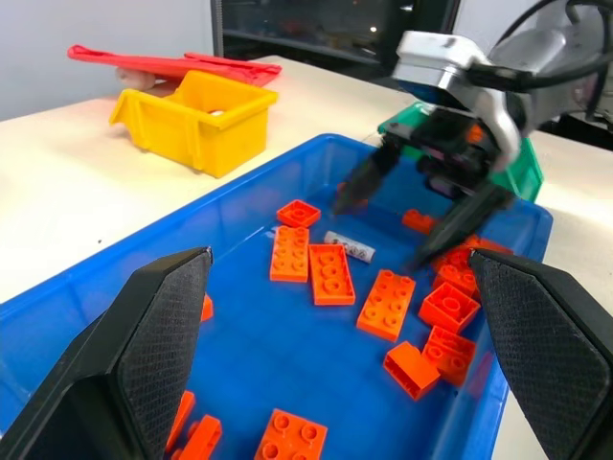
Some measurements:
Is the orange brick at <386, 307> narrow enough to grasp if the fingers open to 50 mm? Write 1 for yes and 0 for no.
1

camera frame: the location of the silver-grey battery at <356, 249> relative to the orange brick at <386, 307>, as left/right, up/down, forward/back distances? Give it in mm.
left: 16; up: 41; forward: 44

